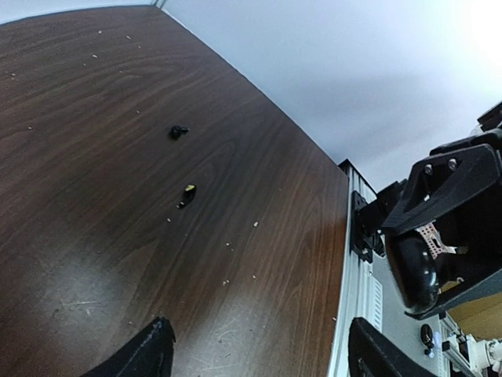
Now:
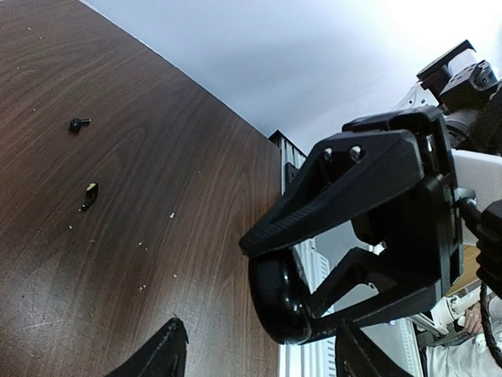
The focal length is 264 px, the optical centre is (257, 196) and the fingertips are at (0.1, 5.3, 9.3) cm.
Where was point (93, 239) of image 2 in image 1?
[188, 233]
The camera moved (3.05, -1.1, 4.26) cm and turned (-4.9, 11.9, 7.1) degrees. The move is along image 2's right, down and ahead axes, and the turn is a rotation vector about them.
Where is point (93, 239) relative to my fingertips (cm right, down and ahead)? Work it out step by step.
Same point in image 1: (188, 233)
Lens distortion: too large to triangulate
Estimated depth ≈ 22.0 cm
Right of the camera ≈ -15.9 cm
Down from the camera ≈ 4.1 cm
From the fingertips = (right, down, depth) − fingertips = (-15.9, 4.1, 22.0) − (0.1, 5.3, 9.3) = (-16.0, -1.2, 12.7) cm
Between the fingers? no
